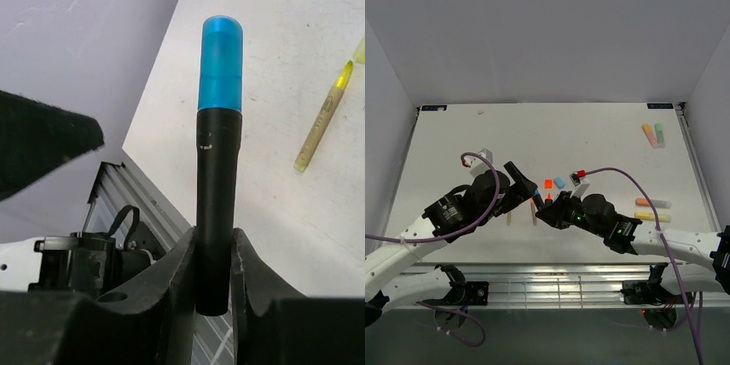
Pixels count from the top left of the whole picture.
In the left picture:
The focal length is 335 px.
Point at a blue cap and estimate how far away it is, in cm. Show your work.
Location: (220, 62)
Endpoints: (201, 62), (242, 64)
Apparent size = sqrt((242 - 201)^2 + (64 - 62)^2) = 41 px
Real size ≈ 1.5 cm
Depth = focal length * real size / apparent size = 335 * 1.5 / 41 = 12.3 cm
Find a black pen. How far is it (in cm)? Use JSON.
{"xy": [217, 205], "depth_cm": 11.6}
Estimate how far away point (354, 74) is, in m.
0.293
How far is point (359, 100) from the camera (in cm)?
28.5
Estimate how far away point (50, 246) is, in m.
0.364
